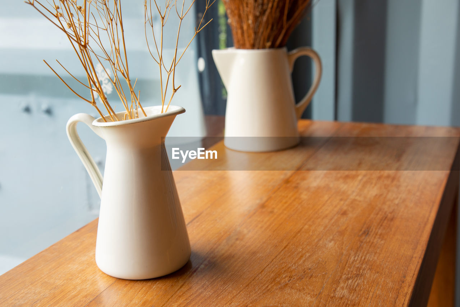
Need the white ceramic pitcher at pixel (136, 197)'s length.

8 inches

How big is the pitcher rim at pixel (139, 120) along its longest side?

4 inches

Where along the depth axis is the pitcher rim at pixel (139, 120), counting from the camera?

29 inches

